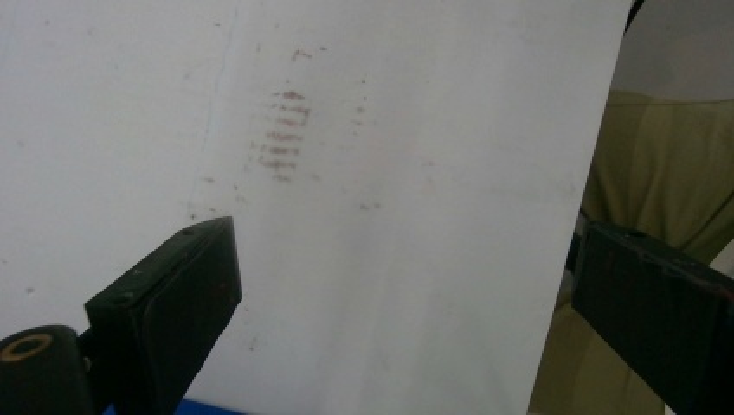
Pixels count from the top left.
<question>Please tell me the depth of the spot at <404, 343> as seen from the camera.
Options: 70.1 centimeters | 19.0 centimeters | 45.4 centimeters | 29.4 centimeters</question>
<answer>29.4 centimeters</answer>
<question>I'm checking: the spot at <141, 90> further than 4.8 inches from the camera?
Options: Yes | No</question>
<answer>Yes</answer>
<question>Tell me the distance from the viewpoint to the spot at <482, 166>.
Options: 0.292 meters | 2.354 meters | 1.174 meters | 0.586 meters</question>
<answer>0.292 meters</answer>
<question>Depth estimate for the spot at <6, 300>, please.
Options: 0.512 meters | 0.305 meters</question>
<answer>0.305 meters</answer>
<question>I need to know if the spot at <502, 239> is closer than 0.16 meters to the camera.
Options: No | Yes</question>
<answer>No</answer>
